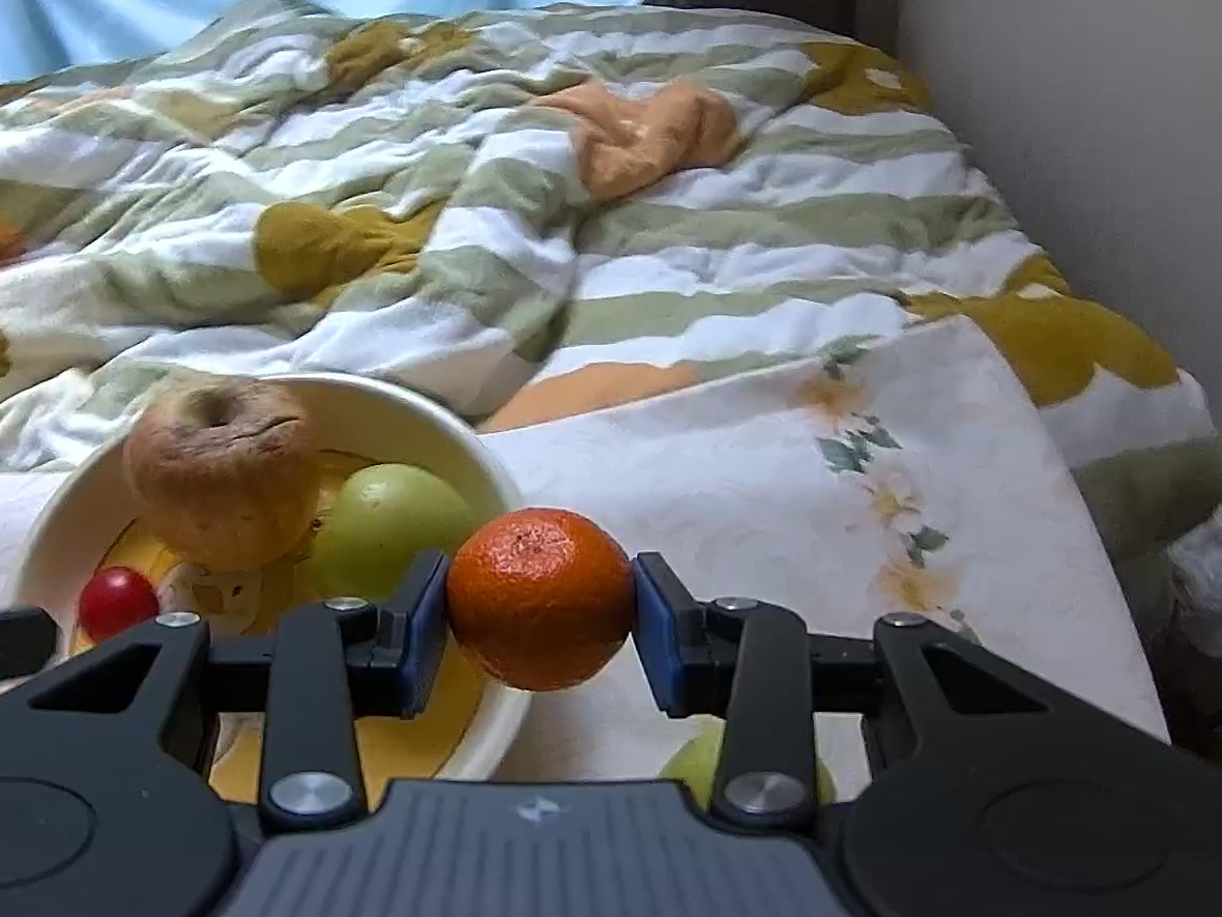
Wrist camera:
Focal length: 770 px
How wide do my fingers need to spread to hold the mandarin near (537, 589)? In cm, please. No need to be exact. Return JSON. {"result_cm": 3}
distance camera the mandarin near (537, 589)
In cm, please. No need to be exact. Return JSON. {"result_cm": 12}
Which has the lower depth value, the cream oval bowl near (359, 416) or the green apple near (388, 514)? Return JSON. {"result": "green apple"}
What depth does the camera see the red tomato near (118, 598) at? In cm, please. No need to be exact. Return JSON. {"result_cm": 23}
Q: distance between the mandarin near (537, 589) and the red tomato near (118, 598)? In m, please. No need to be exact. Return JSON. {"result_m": 0.19}
